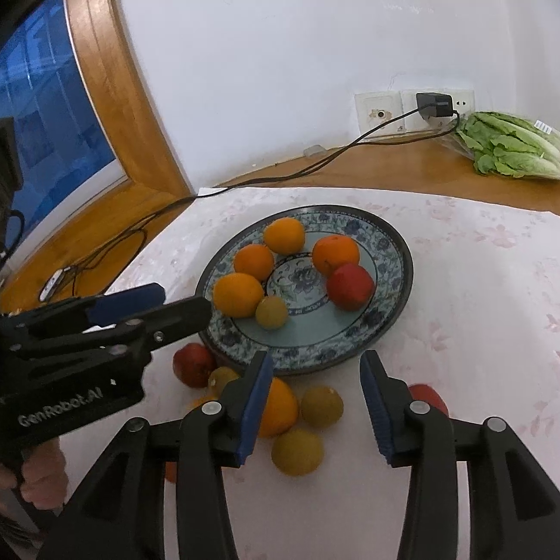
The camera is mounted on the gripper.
Question: distance camera the orange at (236,294)
In cm, please. Roughly is fine. Reply in plain English.
Answer: The orange at (236,294) sits about 18 cm away.

Question: distance from camera to the yellow-brown round fruit at (299,449), in cm? Roughly is fine. Reply in plain English.
Answer: 11 cm from the camera.

Question: i wonder if the red fruit at (349,286) is wider than 1.3 cm
Answer: yes

Question: What is the distance between the red fruit at (349,286) and the blue patterned plate at (320,335), measured point to point, in cm? Roughly is fine. Reply in plain English.
Answer: About 4 cm, straight-line.

